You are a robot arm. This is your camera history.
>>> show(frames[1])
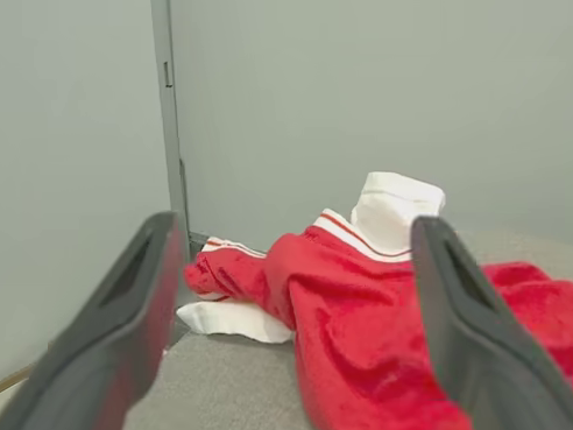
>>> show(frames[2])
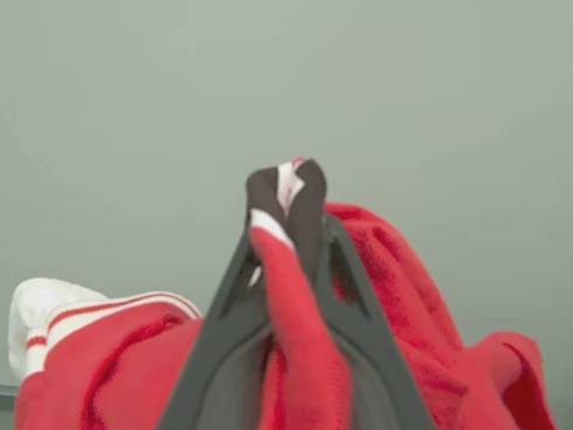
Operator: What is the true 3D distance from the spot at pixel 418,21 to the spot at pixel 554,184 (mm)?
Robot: 191 millimeters
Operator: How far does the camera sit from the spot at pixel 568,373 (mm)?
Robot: 609 millimeters
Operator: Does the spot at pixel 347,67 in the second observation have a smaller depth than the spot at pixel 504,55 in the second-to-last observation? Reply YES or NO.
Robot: YES
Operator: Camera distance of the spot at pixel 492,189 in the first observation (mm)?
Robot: 819 millimeters
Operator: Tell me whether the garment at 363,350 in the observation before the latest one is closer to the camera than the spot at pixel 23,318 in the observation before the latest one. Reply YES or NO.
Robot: YES
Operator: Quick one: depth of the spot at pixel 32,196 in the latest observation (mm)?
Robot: 596 millimeters
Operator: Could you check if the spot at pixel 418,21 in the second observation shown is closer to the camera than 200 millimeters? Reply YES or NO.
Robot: NO
